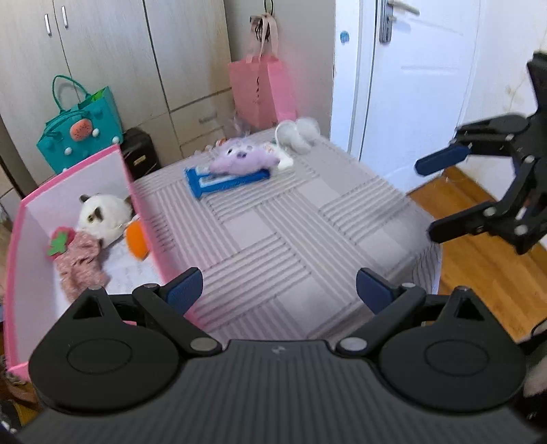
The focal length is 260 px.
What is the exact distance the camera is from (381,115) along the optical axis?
31.20 inches

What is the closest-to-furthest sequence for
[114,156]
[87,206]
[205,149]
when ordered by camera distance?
[87,206]
[114,156]
[205,149]

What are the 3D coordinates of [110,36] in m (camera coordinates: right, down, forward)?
(-0.628, -0.657, 0.634)

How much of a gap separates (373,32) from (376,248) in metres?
0.622

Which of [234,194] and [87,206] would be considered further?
[234,194]

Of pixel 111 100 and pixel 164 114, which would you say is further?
pixel 164 114

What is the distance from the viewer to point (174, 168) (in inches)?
17.97

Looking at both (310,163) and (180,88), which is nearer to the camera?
(310,163)

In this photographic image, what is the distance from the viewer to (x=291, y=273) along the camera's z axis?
300 millimetres

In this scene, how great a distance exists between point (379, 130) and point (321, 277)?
0.734 metres

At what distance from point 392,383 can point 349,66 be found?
0.741 m

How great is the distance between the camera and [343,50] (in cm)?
56.9

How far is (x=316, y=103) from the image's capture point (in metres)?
0.739

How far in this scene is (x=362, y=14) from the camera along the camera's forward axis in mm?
506

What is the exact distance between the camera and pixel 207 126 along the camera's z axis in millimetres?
1188

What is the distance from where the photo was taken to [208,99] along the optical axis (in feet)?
3.602

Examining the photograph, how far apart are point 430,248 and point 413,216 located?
0.193 feet

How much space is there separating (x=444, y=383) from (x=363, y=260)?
0.920 feet

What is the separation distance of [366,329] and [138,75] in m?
1.116

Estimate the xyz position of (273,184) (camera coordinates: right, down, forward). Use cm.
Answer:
(-0.5, -4.2, 41.4)

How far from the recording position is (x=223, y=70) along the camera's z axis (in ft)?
3.446

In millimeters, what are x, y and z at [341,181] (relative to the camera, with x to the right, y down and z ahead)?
(107, -48, 414)

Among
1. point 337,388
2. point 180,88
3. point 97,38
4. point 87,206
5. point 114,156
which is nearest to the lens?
point 337,388
